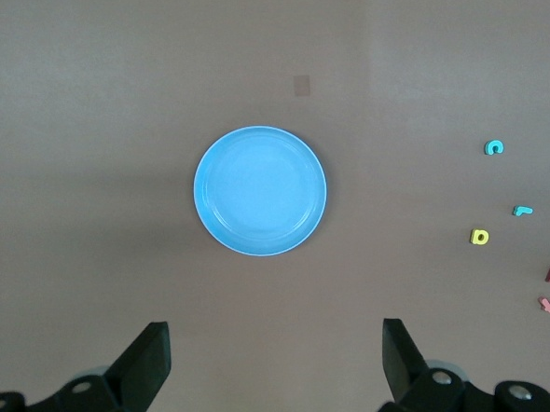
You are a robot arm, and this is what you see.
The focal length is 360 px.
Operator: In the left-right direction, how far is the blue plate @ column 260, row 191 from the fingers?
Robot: 0.053 metres to the left
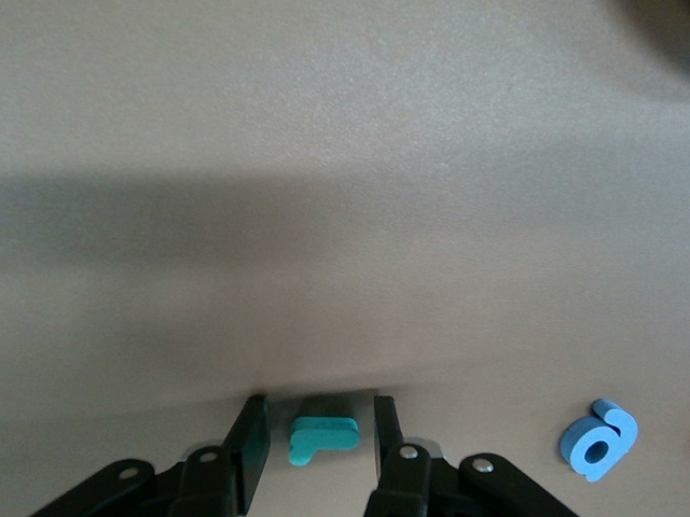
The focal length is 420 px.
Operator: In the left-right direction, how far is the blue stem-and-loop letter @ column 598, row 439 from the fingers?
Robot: 0.116 metres to the right
